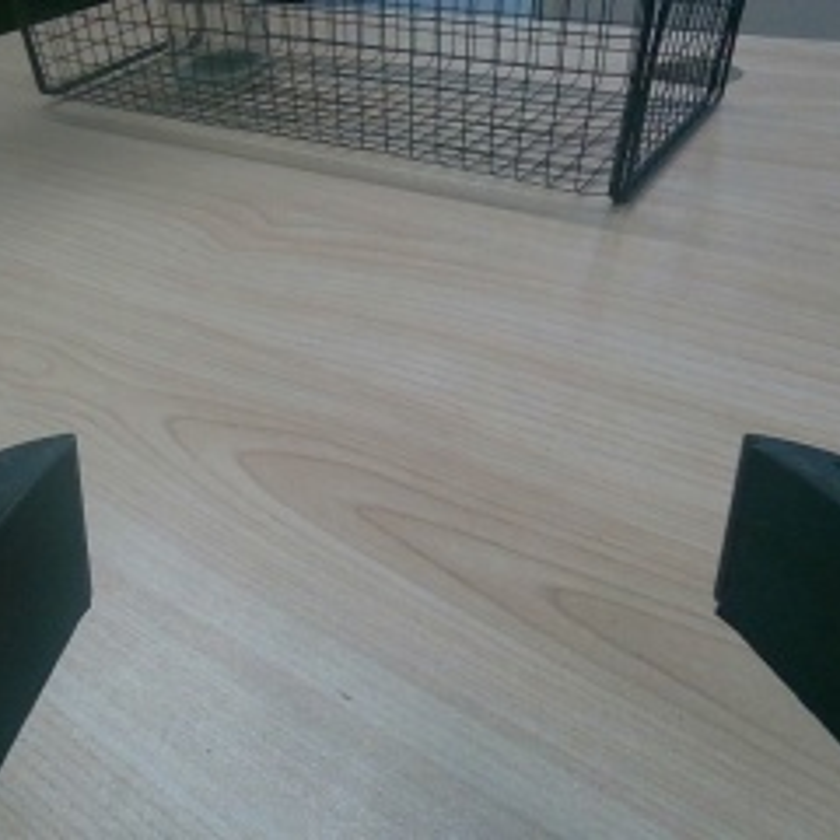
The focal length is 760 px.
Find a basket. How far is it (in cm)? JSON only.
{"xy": [383, 71], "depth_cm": 44.3}
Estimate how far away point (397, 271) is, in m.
0.28
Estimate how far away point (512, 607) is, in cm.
16.5
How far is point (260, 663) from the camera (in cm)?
15.9
